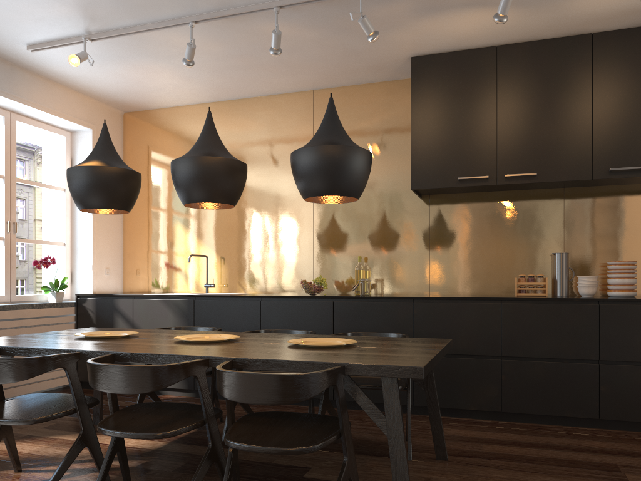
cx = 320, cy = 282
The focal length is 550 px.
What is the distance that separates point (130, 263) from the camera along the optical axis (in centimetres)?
582

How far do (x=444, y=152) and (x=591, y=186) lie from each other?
1213mm

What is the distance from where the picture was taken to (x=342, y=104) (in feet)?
16.6

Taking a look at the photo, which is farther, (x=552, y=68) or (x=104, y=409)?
(x=104, y=409)

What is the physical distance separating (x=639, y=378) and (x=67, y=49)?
15.6ft

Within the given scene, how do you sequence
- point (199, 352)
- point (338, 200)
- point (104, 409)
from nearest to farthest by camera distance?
point (199, 352)
point (338, 200)
point (104, 409)

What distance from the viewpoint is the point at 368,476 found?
283 centimetres

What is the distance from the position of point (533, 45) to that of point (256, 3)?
6.72 feet

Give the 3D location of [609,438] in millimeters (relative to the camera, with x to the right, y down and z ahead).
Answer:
(1848, 997, 3541)

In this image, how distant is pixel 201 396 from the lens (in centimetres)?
234

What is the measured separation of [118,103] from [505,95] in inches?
146

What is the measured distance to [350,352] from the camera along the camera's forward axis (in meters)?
2.49

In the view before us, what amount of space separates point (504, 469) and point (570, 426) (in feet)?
3.75

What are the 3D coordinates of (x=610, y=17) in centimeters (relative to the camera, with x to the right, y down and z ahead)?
(196, -179, 374)

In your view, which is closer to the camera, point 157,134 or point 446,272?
point 446,272

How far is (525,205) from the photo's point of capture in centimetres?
455

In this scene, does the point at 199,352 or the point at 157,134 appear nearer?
the point at 199,352

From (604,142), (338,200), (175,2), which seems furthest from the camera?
(604,142)

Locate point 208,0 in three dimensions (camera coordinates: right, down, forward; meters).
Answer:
(-0.72, -1.79, 3.53)

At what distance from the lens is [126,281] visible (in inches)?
230

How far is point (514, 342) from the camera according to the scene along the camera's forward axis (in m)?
3.91

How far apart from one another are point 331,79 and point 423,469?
3430 millimetres

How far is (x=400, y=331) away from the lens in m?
4.18
